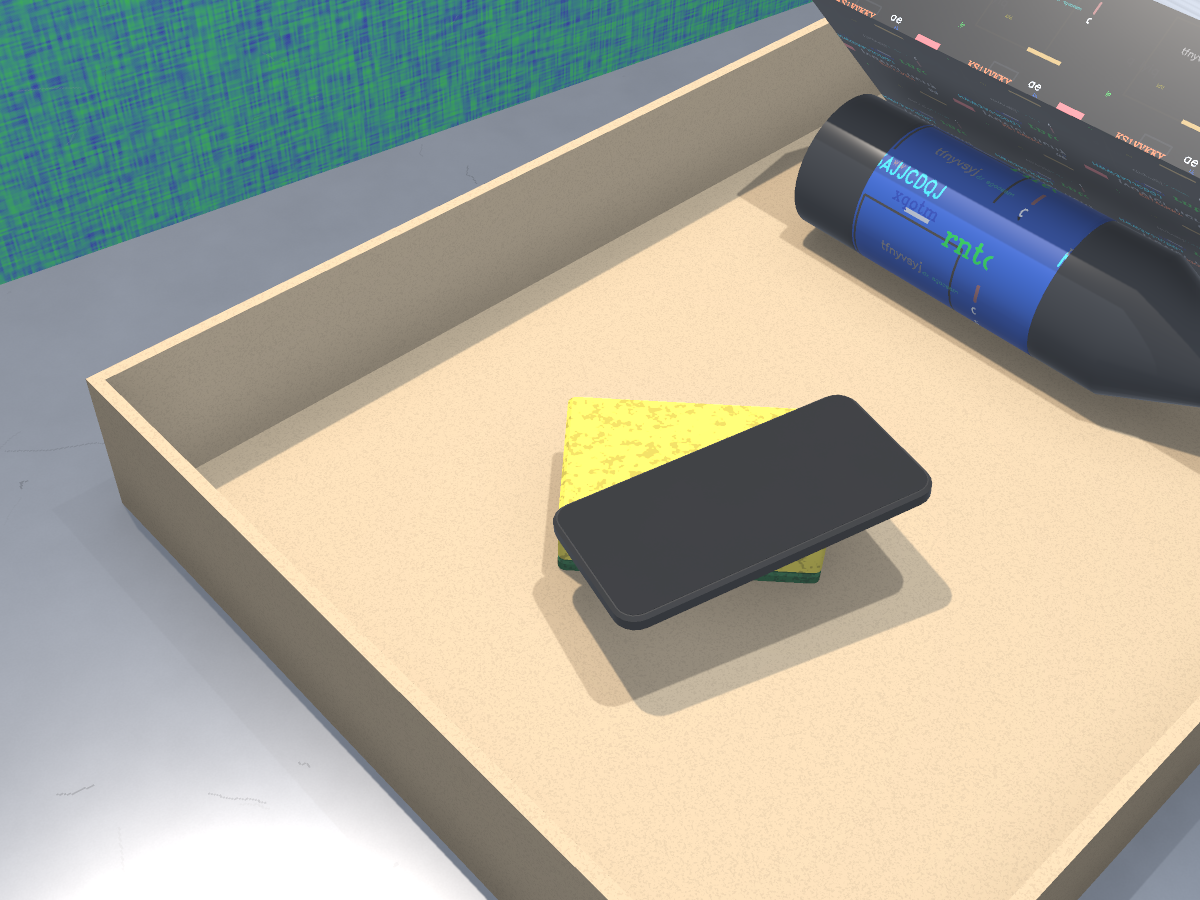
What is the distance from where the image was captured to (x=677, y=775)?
0.551 metres

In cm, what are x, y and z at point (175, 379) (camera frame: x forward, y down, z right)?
(61.9, -3.0, -18.2)

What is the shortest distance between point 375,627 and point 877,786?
21.1 cm

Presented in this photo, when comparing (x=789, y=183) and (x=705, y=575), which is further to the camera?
(x=789, y=183)

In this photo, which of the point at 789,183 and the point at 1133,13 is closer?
the point at 1133,13

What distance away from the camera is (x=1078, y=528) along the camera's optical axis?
64.9 cm

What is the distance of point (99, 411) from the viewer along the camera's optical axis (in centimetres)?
60.0

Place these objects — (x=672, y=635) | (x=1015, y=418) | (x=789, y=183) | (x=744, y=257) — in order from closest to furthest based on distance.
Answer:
(x=672, y=635) < (x=1015, y=418) < (x=744, y=257) < (x=789, y=183)

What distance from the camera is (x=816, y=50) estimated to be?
2.719 feet

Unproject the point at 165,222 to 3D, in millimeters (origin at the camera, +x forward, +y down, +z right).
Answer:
(908, -143, -274)

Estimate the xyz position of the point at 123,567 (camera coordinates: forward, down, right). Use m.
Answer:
(0.619, 0.050, -0.205)

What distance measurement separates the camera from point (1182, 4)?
1003 mm

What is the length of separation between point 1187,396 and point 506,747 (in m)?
0.355

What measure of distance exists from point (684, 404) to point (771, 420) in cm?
4.5

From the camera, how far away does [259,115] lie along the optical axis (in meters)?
0.902

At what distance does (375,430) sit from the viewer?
2.227 feet

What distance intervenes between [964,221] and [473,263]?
0.794ft

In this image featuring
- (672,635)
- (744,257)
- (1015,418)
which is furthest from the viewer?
(744,257)

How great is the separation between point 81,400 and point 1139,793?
49.7 centimetres

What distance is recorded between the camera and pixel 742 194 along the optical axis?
82.4cm

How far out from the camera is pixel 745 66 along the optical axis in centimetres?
78.8

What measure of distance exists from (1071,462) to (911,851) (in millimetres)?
231

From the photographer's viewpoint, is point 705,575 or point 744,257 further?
point 744,257
